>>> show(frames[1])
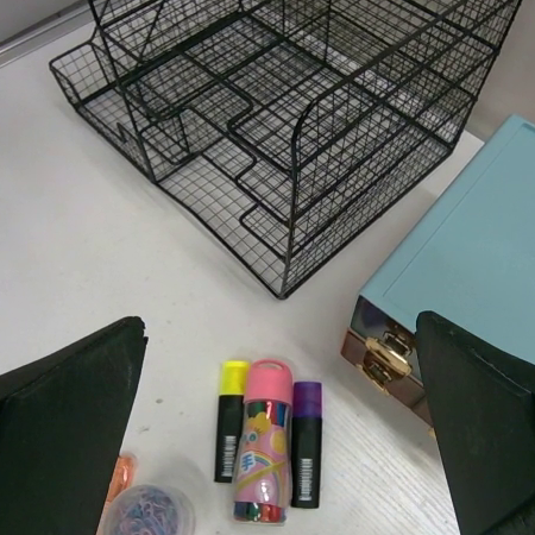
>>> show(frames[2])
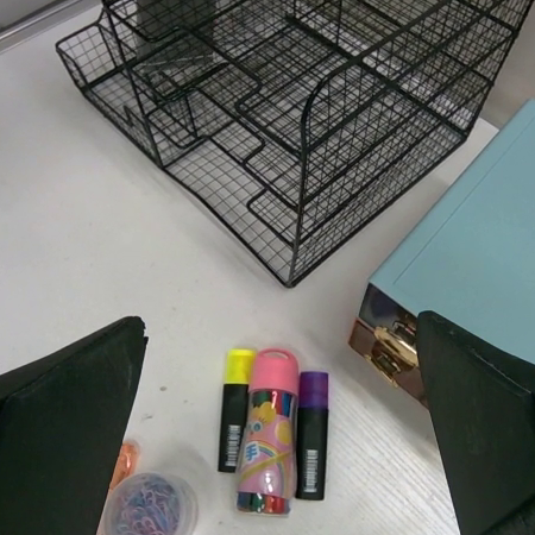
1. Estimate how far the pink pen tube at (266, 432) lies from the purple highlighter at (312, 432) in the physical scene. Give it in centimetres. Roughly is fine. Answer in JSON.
{"answer_cm": 4}
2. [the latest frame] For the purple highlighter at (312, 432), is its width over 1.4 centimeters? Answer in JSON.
{"answer": true}
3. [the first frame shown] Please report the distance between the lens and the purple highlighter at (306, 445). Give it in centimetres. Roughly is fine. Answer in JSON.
{"answer_cm": 40}
